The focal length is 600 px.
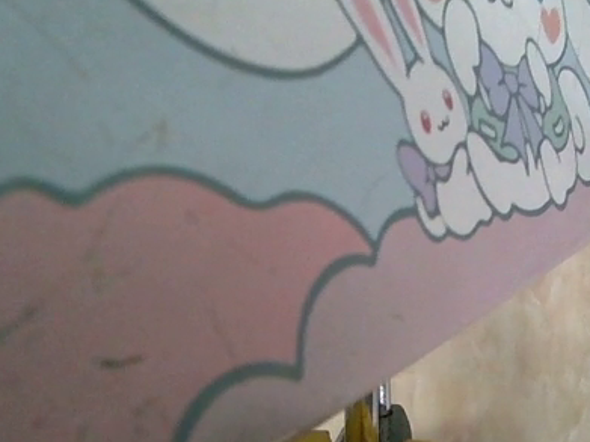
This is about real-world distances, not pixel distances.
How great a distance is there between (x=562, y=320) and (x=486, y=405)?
0.339 feet

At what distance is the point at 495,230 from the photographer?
7.8 cm

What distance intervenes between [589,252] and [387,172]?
0.340 meters

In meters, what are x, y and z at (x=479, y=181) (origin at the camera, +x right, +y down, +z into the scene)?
(0.024, -0.005, 0.076)

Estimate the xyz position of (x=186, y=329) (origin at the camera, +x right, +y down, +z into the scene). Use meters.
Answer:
(-0.008, 0.009, 0.047)

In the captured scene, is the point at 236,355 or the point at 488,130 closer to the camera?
the point at 236,355

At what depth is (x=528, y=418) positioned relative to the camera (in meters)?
0.257

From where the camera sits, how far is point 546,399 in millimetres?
275

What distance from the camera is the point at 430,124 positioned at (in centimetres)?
7.0

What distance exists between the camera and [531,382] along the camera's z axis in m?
0.263

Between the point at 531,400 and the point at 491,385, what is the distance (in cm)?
4.5

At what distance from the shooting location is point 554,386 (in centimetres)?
28.4

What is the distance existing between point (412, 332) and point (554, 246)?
39mm

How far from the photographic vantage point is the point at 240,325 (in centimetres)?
5.0

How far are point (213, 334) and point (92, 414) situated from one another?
1.1 centimetres

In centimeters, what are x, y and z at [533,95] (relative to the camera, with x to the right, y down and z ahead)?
(3.7, -1.9, 8.9)

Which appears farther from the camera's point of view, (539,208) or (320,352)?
(539,208)

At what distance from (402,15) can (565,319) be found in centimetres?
28.5

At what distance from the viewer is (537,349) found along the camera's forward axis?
0.274m

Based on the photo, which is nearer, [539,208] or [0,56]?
[0,56]

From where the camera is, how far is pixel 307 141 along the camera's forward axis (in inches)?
2.23
